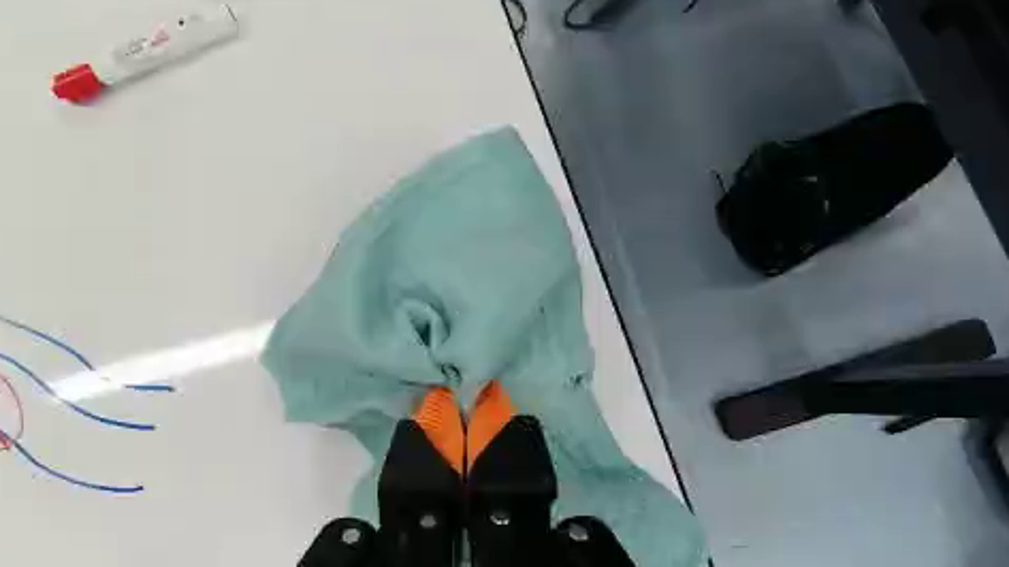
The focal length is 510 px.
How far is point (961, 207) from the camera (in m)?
1.135
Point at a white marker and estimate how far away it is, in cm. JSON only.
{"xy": [201, 28], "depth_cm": 32.1}
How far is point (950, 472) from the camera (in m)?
1.025
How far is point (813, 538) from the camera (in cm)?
100.8
